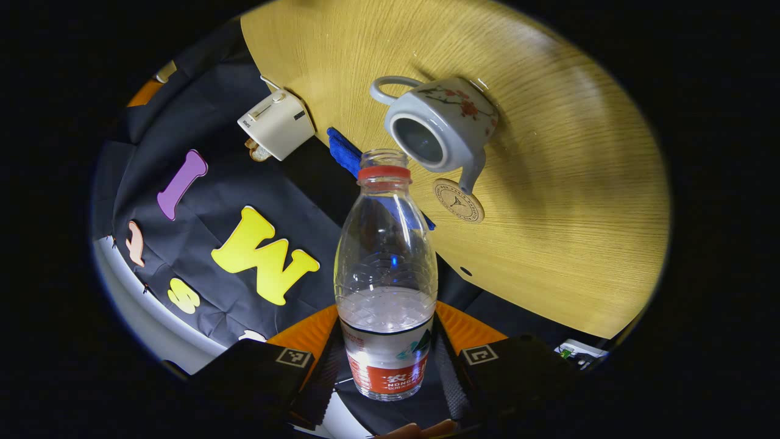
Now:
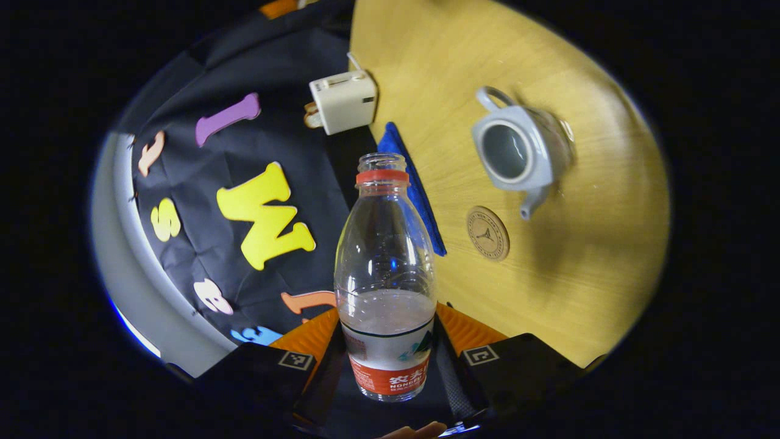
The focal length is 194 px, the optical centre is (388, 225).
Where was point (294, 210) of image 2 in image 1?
[284, 241]
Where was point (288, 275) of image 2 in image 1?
[309, 299]
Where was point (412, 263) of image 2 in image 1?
moved
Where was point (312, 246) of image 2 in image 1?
[317, 266]
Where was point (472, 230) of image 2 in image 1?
[443, 201]
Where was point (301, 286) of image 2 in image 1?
[323, 303]
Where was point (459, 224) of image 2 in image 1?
[431, 198]
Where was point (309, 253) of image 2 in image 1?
[317, 272]
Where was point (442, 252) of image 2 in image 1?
[432, 226]
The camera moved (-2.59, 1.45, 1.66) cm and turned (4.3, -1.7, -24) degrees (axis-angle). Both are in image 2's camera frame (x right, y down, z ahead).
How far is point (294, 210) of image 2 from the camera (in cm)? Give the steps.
In image 1: (284, 241)
Lens distortion: too large to triangulate
Depth ~ 58.6 cm
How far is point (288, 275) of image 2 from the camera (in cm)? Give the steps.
In image 1: (309, 299)
Lens distortion: too large to triangulate
Depth ~ 62.9 cm
